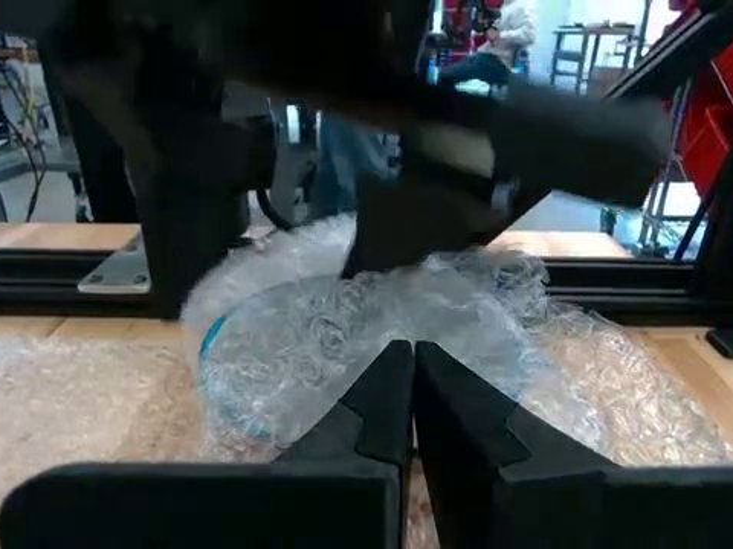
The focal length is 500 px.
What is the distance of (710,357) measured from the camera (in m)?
0.31

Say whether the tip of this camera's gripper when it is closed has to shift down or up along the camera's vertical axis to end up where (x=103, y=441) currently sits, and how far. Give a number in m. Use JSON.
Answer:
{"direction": "down", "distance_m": 0.061}

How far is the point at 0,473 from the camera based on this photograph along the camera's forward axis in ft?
0.73

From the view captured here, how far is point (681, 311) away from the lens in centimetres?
33.6

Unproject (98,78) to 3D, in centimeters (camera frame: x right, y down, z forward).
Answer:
(-7.6, -5.6, 14.1)

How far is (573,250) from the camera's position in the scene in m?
0.46

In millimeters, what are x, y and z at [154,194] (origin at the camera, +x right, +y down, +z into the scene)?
(-67, -25, 157)

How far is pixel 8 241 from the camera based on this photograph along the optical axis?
47.1cm

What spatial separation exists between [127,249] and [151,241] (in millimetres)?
263

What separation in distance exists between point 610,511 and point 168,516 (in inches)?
1.26

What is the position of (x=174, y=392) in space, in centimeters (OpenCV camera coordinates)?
(-10.6, 6.6, 27.4)

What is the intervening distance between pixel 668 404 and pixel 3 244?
0.55 m

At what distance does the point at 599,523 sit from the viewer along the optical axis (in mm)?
38

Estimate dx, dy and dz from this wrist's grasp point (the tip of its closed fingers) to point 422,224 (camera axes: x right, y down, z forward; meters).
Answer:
(0.003, -0.033, 0.019)

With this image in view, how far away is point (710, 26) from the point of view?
0.885 feet

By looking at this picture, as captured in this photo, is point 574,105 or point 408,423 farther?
point 574,105

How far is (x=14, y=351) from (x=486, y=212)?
1.045 ft

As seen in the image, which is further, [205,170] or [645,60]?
[645,60]

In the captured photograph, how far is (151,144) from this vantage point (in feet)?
0.49

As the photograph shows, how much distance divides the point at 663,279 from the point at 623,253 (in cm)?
7.9

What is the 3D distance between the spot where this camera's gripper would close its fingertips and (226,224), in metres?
0.10

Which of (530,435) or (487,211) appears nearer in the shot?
(530,435)

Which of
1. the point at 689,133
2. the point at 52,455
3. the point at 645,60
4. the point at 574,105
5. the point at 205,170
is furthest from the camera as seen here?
the point at 689,133

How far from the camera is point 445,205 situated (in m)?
0.12

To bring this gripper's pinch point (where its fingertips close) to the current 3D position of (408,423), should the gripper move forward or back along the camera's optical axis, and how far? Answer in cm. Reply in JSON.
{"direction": "back", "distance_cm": 3.9}

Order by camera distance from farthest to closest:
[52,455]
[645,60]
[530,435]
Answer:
[645,60] > [52,455] > [530,435]

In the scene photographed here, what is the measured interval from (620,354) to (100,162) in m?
0.65
